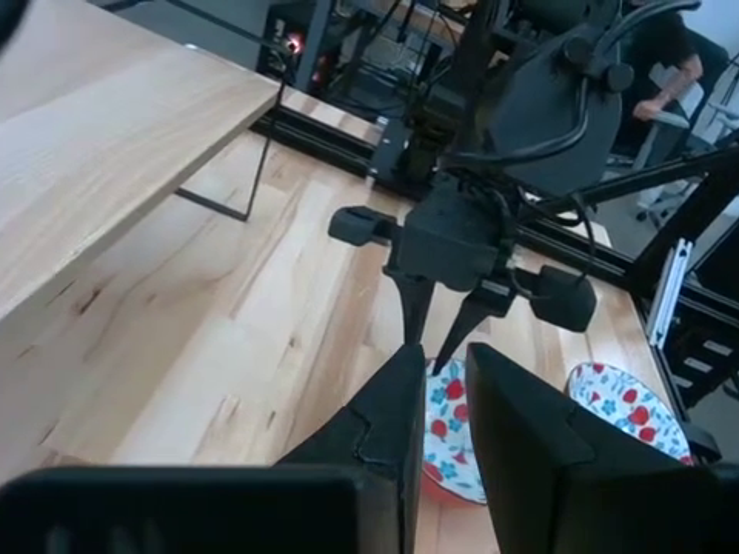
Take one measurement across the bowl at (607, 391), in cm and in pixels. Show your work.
Real size ≈ 11.2 cm
Edges: (572, 371), (684, 435)
Size in the image = √((684 − 572)² + (435 − 371)²) = 129 px
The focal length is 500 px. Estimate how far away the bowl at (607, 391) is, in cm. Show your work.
Depth = focal length × real size / size in the image = 500 × 11.2 / 129 = 43.4 cm
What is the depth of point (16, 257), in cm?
20.8
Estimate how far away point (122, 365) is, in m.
0.351
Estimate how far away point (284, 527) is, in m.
0.036
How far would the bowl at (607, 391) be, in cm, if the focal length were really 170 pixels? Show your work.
Depth = focal length × real size / size in the image = 170 × 11.2 / 129 = 14.8 cm
